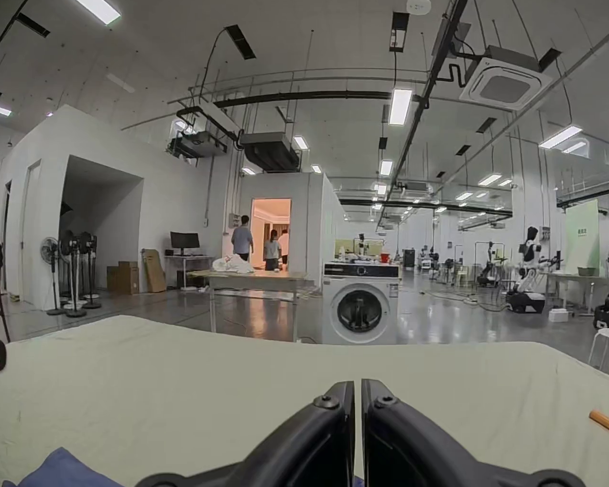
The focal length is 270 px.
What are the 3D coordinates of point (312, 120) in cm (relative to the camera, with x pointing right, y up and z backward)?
(11.1, 373.6, -778.0)

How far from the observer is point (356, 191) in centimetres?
824.2

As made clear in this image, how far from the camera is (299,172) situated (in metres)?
7.131

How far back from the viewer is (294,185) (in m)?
7.148

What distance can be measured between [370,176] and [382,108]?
2168 millimetres

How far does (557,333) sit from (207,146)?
747.2 centimetres

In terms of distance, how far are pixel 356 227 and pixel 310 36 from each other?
5166mm

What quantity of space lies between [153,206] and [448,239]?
24.566ft

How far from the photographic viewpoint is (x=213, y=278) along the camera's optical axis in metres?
2.201

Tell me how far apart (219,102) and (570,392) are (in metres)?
5.842

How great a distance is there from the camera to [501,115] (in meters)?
5.664

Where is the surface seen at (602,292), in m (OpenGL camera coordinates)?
(4.915, -0.722, -2.549)

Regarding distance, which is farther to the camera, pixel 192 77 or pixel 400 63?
pixel 192 77

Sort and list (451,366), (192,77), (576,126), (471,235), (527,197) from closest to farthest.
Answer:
(451,366), (576,126), (527,197), (192,77), (471,235)

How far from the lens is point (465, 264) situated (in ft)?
22.088

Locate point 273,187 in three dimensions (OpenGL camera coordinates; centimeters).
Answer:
(-85.9, 151.4, -727.9)

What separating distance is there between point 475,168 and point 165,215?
8644mm

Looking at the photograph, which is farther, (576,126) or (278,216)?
(278,216)

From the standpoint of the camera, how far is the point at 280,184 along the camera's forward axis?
23.734 ft

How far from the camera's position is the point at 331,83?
225.42 inches

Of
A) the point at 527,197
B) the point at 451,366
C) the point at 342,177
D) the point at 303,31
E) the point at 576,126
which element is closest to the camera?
the point at 451,366

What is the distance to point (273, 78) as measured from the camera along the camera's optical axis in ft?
19.060

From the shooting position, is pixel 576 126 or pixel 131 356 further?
pixel 576 126
